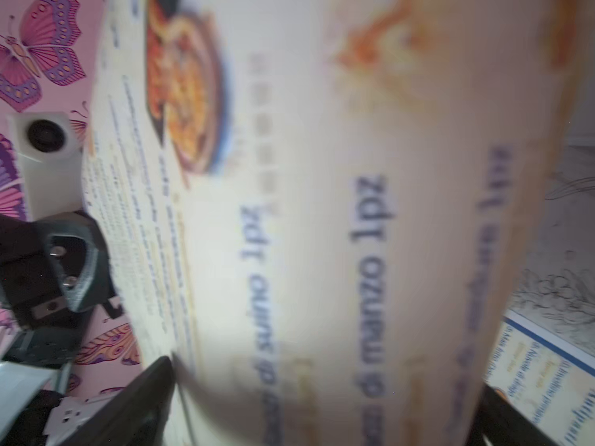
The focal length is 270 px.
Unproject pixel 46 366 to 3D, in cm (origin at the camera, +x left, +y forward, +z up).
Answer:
(26.4, 29.1, -14.2)

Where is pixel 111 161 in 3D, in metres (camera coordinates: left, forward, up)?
(0.070, 0.103, 0.022)

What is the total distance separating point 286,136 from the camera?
0.143 ft

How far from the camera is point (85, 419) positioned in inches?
15.80

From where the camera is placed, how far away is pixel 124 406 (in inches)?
2.87

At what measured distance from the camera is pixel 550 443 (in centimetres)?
5.8

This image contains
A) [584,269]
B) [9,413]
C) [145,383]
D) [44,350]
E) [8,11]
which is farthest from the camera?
[8,11]

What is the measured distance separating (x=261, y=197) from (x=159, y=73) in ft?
0.120

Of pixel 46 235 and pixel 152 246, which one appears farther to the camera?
pixel 46 235

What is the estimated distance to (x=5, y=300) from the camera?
0.604 ft

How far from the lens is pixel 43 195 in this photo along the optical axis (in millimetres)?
201

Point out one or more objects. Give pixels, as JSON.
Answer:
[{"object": "blurred sheet", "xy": [341, 191]}]

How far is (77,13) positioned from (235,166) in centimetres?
85.2

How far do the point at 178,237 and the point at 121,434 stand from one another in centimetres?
5.0

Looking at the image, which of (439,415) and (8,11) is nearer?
(439,415)

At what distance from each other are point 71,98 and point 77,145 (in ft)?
1.876

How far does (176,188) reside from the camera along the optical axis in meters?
0.063

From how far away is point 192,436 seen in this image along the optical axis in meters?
0.096
